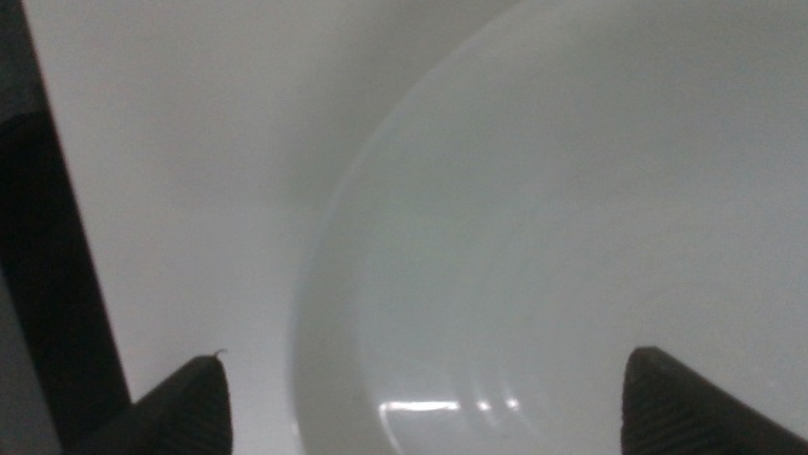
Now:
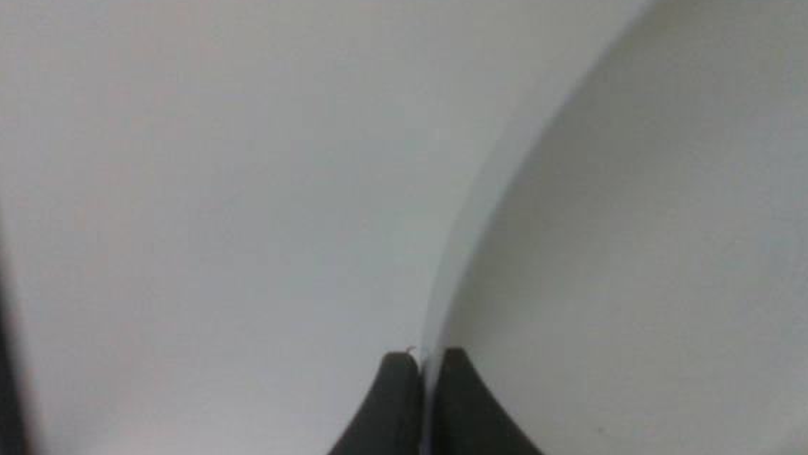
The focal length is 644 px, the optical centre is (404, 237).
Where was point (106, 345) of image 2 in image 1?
[229, 320]
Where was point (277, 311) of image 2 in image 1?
[496, 285]
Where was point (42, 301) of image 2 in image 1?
[132, 251]
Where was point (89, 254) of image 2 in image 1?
[213, 183]
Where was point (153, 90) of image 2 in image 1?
out of view
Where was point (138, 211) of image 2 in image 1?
[301, 119]
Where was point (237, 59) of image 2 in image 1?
out of view
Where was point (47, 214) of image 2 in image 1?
[148, 114]
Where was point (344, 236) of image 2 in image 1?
[625, 178]
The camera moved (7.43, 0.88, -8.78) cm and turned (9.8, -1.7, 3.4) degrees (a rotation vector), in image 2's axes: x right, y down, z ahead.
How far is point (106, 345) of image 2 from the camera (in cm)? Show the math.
Same point in image 1: (229, 320)
Lens distortion: small
Without the rotation = (229, 320) rotated by (-9.8, 1.7, -3.4) degrees = (252, 445)
Shift in x = 252 - 106 = 146 px
Pixels from centre = 252 - 404 = -152 px
Depth = (focal length * move right - pixels from centre * move ahead) / shift = (644 * 7.43 - (-152) * (-8.78)) / 146 = (4784.92 - 1334.56) / 146 = 3450.36 / 146 = 23.6 cm
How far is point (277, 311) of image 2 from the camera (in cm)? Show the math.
Same point in image 1: (496, 285)
Lens distortion: small
Without the rotation = (496, 285) rotated by (-9.8, 1.7, -3.4) degrees = (525, 392)
Shift in x = 525 - 277 = 248 px
Pixels from centre = 525 - 404 = 121 px
Depth = (focal length * move right - pixels from centre * move ahead) / shift = (644 * 7.43 - 121 * (-8.78)) / 248 = (4784.92 - (-1062.38)) / 248 = 5847.3 / 248 = 23.6 cm
